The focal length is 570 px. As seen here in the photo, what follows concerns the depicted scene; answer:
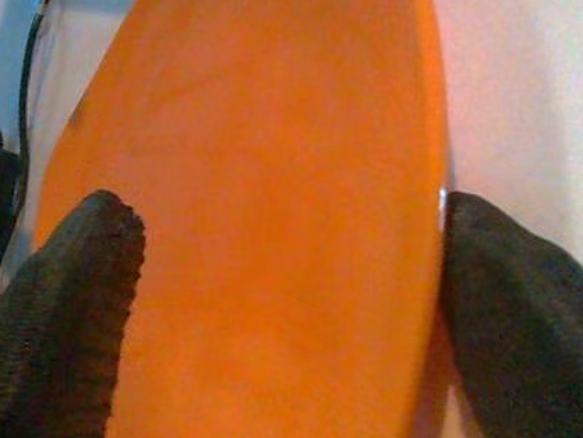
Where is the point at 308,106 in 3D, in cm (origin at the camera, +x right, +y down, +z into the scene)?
(0.4, -2.8, 14.3)

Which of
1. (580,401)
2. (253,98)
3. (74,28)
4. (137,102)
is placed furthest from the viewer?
(74,28)

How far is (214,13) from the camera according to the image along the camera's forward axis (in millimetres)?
192

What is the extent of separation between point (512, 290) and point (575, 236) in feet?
0.081

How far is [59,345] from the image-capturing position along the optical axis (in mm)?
66

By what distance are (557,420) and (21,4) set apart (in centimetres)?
45.0

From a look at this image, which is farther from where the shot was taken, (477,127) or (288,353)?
(288,353)

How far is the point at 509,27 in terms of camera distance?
11.1cm

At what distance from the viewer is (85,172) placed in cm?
24.9

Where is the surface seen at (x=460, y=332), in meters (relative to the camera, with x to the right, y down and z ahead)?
(0.026, 0.018, 0.092)

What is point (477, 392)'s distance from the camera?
0.287 ft

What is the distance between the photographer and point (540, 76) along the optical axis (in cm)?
10.6

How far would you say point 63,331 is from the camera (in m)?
0.068

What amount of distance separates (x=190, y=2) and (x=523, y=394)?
17.9 cm

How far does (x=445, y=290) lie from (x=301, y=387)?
0.044 m

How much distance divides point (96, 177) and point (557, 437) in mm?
213

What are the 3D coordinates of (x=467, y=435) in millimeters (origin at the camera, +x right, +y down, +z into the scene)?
(28, 34, 95)

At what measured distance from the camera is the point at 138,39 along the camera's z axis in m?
0.232

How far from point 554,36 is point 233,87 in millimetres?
98

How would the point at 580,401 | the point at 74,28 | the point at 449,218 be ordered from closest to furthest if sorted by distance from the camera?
1. the point at 580,401
2. the point at 449,218
3. the point at 74,28

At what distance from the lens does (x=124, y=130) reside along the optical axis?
0.767 feet

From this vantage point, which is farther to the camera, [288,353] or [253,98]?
[253,98]

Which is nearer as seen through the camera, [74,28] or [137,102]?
[137,102]
